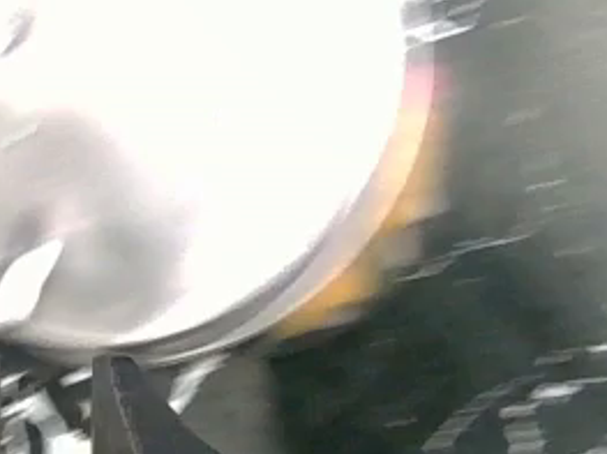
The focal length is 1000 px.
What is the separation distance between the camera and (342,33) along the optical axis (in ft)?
0.458

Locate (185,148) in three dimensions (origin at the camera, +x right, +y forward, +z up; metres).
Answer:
(-0.017, 0.142, 0.011)

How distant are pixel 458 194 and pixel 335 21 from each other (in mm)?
78

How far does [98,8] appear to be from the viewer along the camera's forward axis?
0.148 meters

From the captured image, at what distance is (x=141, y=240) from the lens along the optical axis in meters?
0.142

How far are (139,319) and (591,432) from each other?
103 mm

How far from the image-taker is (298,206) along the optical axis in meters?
0.138

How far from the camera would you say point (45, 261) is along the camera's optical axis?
0.145 metres

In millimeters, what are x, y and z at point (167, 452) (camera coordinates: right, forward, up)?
(-14, 101, -23)

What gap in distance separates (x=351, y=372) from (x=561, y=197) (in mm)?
53

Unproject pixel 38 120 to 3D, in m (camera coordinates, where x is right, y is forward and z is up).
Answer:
(-0.040, 0.148, 0.016)

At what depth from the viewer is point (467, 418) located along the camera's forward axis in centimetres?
21.1

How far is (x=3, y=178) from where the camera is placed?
0.149 m

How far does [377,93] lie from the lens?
13.8cm

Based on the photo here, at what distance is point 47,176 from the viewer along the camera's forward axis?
147 mm
